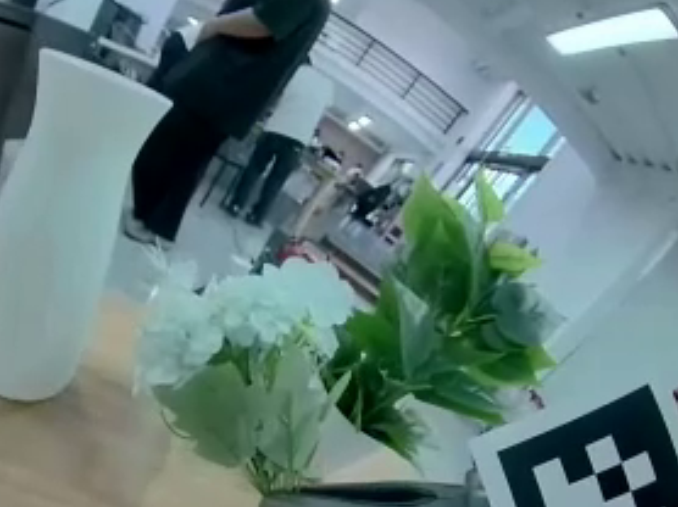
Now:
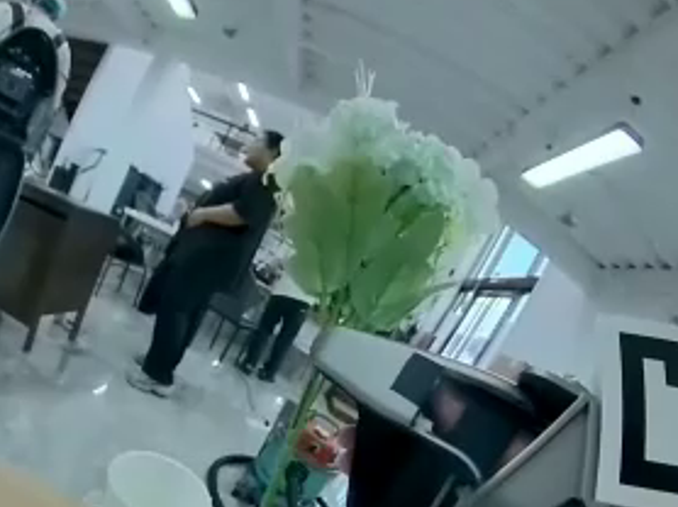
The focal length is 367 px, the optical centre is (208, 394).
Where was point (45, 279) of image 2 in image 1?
[8, 102]
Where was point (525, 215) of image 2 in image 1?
[545, 84]
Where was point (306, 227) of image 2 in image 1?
moved
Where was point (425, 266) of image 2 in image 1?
moved
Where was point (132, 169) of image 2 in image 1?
out of view
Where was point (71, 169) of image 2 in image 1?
out of view
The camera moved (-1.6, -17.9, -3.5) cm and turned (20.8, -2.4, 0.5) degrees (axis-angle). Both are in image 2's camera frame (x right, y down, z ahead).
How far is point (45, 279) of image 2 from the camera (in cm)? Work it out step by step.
In image 1: (8, 102)
Lens distortion: too large to triangulate
Depth ≈ 159.8 cm
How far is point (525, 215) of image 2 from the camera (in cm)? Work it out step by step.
In image 1: (545, 84)
Lens distortion: too large to triangulate
Depth ≈ 291.7 cm
